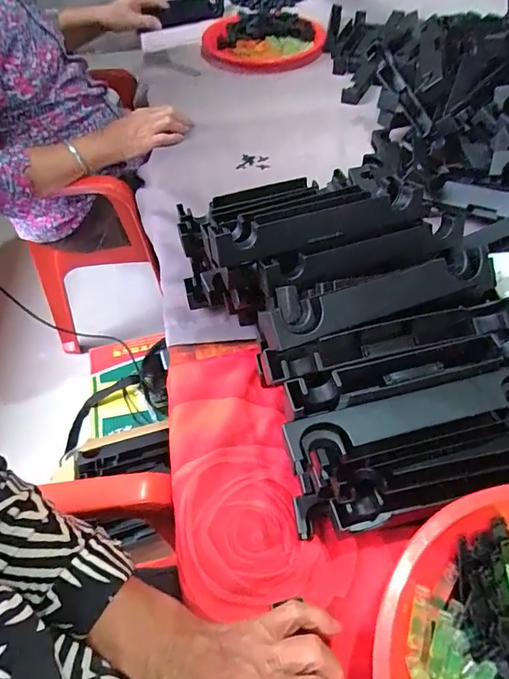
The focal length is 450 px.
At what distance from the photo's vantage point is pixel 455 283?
357 mm

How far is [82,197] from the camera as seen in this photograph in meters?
0.817

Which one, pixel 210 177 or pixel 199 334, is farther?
pixel 210 177

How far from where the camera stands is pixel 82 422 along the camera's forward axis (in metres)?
0.953

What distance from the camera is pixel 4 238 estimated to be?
4.439 feet

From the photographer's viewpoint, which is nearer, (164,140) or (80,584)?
(80,584)

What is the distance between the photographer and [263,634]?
0.290 meters

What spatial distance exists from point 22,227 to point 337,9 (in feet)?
2.811

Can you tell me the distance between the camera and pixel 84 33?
95.9 centimetres

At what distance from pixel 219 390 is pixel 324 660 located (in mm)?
244

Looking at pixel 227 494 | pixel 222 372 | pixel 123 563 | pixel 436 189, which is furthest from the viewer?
pixel 436 189

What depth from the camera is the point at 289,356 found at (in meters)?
0.327

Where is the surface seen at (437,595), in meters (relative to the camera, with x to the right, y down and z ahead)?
(0.131, 0.184, 0.325)

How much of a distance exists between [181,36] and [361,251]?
0.887 meters

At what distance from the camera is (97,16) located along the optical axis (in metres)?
0.931

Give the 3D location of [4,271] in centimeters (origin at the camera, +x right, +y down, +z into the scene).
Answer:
(-74.6, -20.1, 132.6)

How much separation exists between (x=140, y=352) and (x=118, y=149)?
0.448 metres

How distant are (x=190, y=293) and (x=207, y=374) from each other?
95 millimetres

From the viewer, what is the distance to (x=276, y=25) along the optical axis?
1.019 meters

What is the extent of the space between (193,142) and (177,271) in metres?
0.313

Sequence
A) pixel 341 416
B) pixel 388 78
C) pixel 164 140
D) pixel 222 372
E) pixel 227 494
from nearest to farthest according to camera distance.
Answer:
pixel 341 416 < pixel 227 494 < pixel 222 372 < pixel 388 78 < pixel 164 140

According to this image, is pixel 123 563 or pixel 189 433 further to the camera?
pixel 189 433

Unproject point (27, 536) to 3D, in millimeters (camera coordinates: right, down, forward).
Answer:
(-162, 141, 320)
